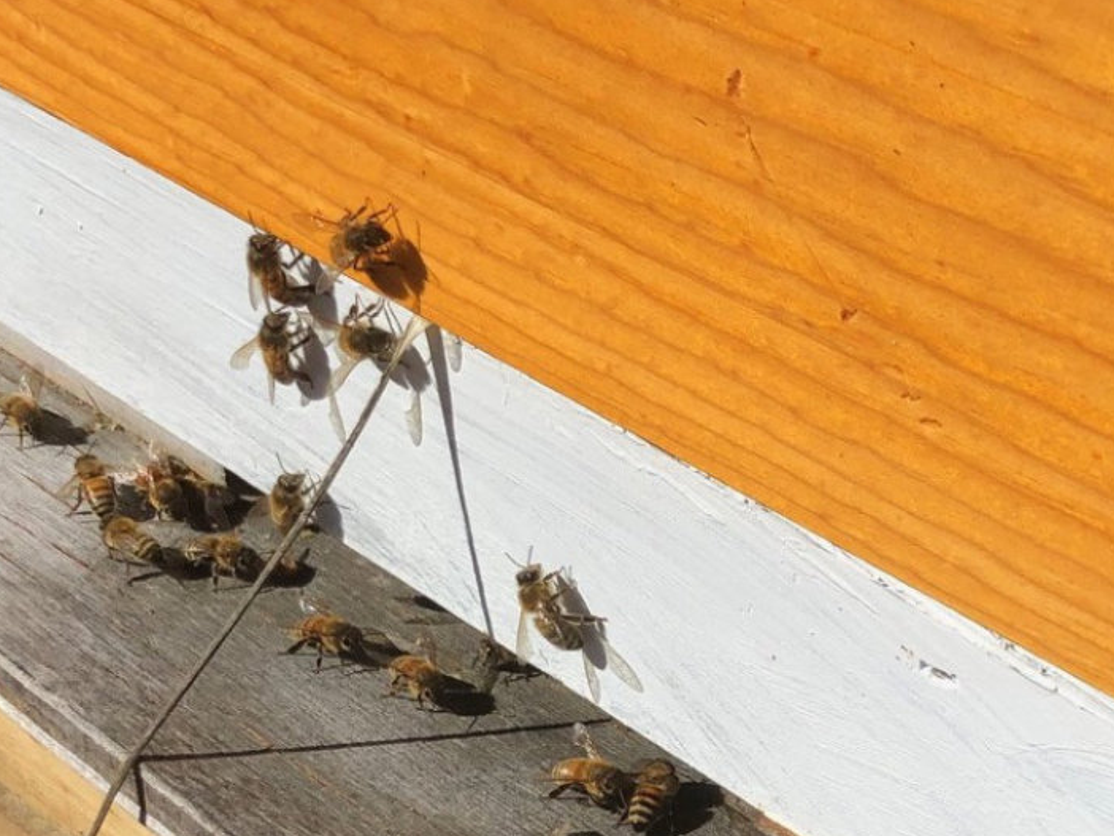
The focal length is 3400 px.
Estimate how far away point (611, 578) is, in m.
0.43
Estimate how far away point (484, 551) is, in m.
0.45
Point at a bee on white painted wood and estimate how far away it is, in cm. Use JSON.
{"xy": [378, 352], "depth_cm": 44.5}
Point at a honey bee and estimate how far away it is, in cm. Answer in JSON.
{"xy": [565, 624], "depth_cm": 43.8}
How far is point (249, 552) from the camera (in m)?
0.49
